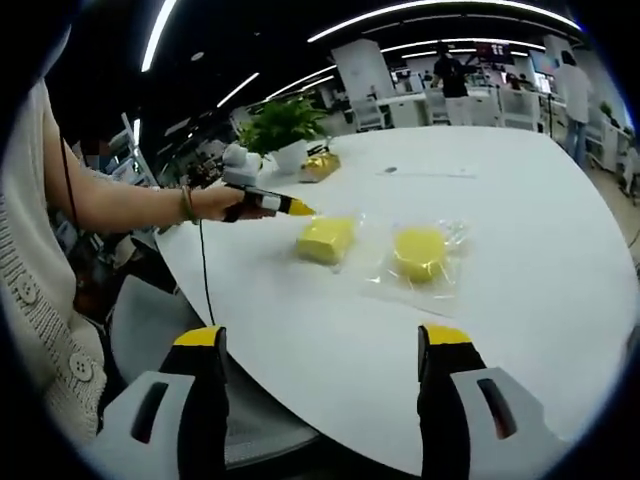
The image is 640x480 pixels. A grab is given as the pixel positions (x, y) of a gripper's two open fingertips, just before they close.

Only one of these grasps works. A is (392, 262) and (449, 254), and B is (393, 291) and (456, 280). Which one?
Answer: A

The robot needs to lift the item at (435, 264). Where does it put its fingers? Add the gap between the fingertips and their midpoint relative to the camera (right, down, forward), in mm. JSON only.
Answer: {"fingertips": [[391, 261], [450, 257]], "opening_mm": 90, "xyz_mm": [146, 33, 283]}

